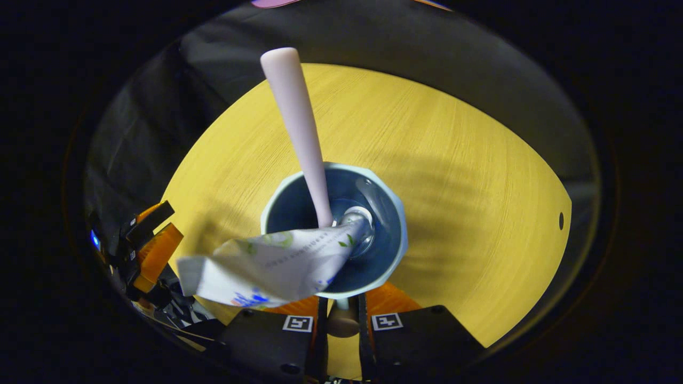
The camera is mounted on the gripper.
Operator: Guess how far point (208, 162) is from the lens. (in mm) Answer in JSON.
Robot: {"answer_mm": 254}
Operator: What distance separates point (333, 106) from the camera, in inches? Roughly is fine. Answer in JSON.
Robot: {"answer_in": 10}
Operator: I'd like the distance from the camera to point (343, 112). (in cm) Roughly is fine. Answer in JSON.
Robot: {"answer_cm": 24}
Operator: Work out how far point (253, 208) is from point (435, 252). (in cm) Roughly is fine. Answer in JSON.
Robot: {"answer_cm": 24}
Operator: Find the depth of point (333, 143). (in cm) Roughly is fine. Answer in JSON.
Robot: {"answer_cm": 23}
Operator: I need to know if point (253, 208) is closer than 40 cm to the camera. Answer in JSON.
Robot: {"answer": true}
